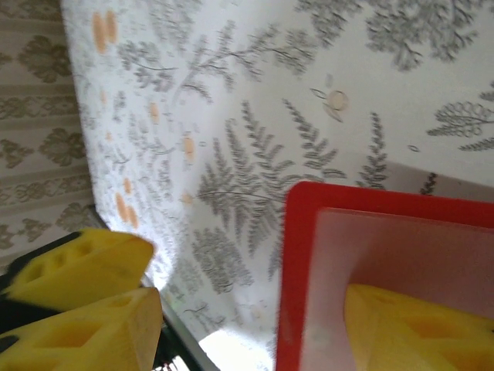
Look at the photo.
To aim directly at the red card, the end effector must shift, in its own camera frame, up.
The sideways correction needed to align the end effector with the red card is 0.047 m right.
